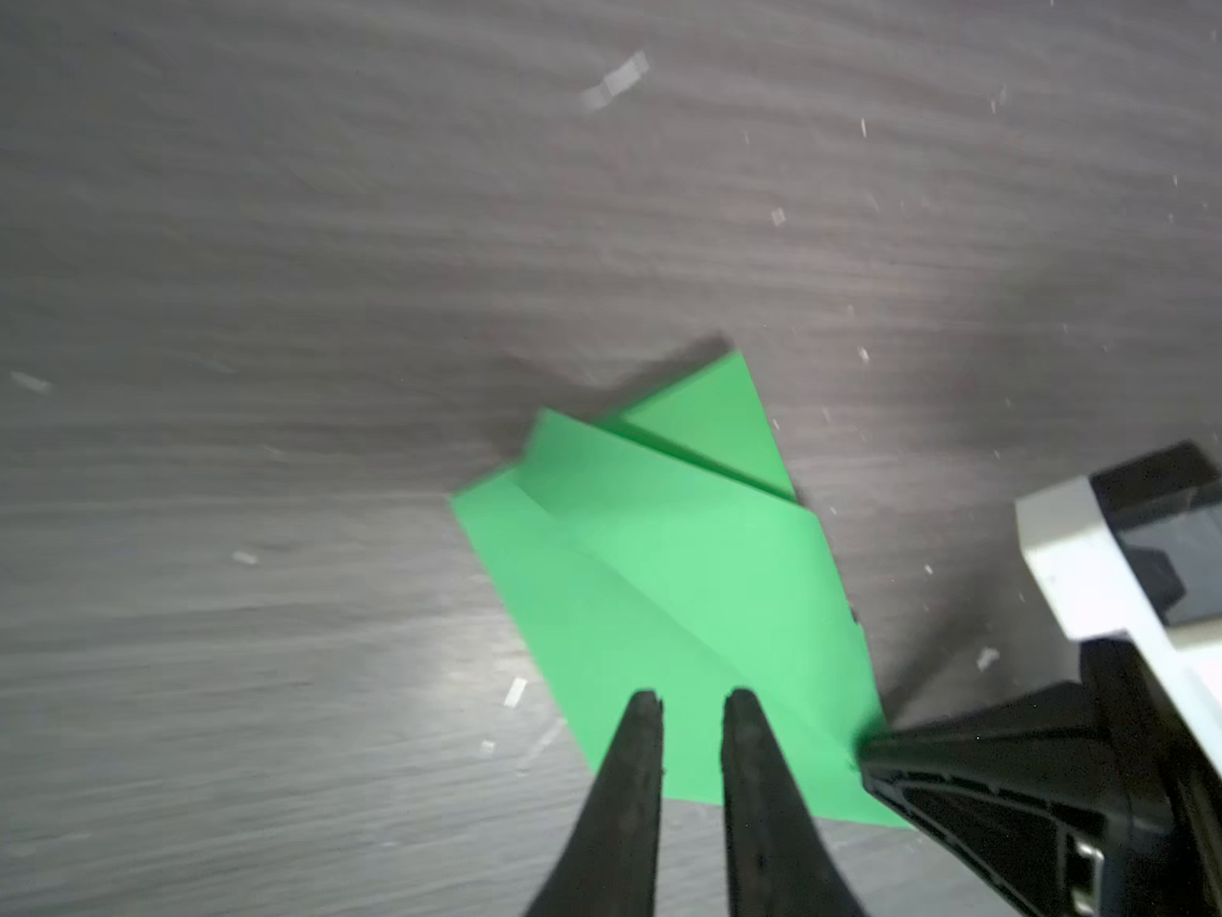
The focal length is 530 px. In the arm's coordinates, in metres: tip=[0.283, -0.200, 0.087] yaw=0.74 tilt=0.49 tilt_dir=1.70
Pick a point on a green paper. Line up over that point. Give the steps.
Green paper: at (646, 538)
Where the gripper would land: (609, 576)
Error right in the image ≈ 0.012 m
Error up in the image ≈ 0.011 m
Image right, in the arm's axes = (cos(yaw), sin(yaw)) = (cos(0.74), sin(0.74)) = (0.738, 0.674)
Image up, in the arm's axes = (-sin(yaw), cos(yaw)) = (-0.674, 0.738)
Move = error right × image right + error up × image up = 0.012 × (0.738, 0.674) + 0.011 × (-0.674, 0.738) = (0.001, 0.016) m
Goal = tip + move = (0.283, -0.200) + (0.001, 0.016) = (0.284, -0.184) m
Distance to move = √(0.001² + 0.016²) = 0.016 m
Lined up already (within 0.02 m)? 0.016 < 0.02, so yes
